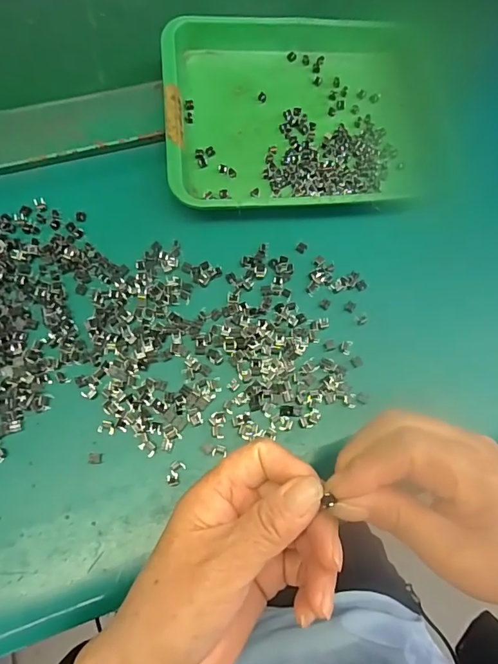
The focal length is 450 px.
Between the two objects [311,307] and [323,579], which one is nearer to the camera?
[323,579]

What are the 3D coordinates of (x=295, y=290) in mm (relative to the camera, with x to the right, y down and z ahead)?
(32, -29, 310)

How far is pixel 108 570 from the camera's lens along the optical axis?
0.244 m

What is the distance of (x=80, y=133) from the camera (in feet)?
1.110

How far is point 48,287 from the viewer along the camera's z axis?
0.977 feet

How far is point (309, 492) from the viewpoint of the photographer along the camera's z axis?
0.205m

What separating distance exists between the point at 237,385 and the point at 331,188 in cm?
16.8

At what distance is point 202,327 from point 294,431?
89 mm

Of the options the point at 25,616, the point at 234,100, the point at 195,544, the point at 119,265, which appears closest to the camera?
the point at 195,544

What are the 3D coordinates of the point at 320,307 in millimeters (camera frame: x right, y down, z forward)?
(49, -17, 307)

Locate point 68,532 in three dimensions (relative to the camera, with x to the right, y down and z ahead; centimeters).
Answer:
(-10.1, 11.2, 24.9)

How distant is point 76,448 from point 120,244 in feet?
0.461

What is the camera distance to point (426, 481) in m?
0.188

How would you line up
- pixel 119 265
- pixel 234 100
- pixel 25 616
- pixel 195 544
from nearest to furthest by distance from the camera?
pixel 195 544 → pixel 25 616 → pixel 119 265 → pixel 234 100

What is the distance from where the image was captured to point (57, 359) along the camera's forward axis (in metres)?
0.280

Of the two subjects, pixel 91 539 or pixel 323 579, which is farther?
pixel 91 539

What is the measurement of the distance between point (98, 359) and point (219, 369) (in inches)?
3.00

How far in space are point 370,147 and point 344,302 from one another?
0.135 metres

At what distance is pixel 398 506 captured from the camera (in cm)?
19.8

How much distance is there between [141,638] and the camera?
0.186 metres

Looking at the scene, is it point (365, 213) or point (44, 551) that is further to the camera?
point (365, 213)

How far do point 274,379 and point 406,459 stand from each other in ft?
0.364

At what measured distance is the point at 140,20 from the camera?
1.332 feet
